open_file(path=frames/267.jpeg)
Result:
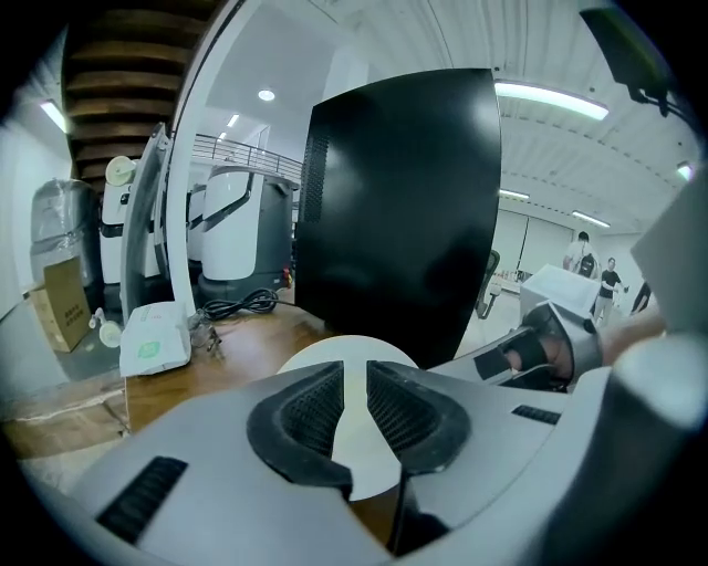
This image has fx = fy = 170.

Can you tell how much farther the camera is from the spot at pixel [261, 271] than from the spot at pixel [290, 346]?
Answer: 0.955m
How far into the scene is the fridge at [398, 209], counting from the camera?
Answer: 0.238m
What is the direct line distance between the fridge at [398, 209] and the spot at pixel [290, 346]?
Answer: 0.303m
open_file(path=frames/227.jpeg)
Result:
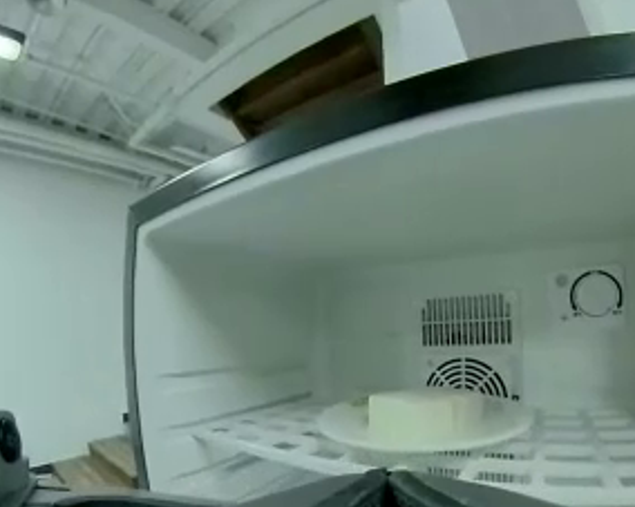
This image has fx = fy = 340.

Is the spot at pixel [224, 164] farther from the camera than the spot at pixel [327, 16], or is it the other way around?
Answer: the spot at pixel [327, 16]
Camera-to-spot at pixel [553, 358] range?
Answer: 0.255m
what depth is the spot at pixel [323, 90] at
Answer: 2.765m
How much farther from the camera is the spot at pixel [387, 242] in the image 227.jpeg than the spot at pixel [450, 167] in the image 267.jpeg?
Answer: 0.102m
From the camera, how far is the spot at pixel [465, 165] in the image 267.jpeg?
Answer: 0.179m
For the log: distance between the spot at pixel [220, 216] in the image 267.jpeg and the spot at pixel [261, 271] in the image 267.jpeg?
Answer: 0.525m
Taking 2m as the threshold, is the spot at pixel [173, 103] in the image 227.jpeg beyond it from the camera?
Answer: yes
